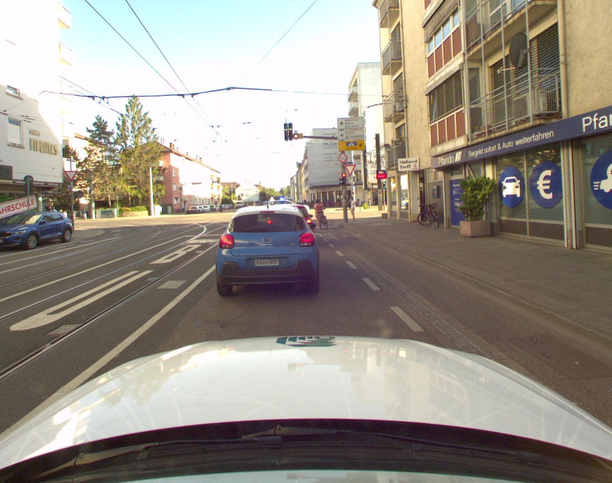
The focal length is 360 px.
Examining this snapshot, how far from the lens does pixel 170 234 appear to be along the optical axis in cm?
1856

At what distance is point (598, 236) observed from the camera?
25.8ft

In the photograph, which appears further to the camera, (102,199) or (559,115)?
(102,199)

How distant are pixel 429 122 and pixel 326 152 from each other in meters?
59.9

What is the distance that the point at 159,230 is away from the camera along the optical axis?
872 inches

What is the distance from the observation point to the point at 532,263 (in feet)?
23.3

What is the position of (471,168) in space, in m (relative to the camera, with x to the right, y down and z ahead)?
(5.91, -2.61, 12.79)

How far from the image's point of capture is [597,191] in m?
7.69

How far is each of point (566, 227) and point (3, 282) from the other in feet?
41.3

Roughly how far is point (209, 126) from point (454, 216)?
12.2 metres

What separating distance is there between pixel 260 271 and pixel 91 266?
6155 millimetres

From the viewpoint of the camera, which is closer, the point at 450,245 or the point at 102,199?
the point at 450,245

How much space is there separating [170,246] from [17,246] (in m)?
7.28

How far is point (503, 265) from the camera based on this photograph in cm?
723

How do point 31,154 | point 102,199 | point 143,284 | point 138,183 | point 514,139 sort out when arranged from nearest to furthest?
point 143,284 < point 514,139 < point 31,154 < point 138,183 < point 102,199

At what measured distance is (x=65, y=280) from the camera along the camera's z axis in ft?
25.1

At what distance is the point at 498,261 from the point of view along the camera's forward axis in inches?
299

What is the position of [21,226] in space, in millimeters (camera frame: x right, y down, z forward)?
(-11920, -660, 14979)

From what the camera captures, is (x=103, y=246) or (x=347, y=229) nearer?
(x=103, y=246)

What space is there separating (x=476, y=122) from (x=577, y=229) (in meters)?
4.35

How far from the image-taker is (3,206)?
20653 mm

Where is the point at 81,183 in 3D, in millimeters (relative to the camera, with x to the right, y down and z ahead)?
(-37173, -9502, 58524)

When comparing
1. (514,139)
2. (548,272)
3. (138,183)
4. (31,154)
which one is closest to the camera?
(548,272)
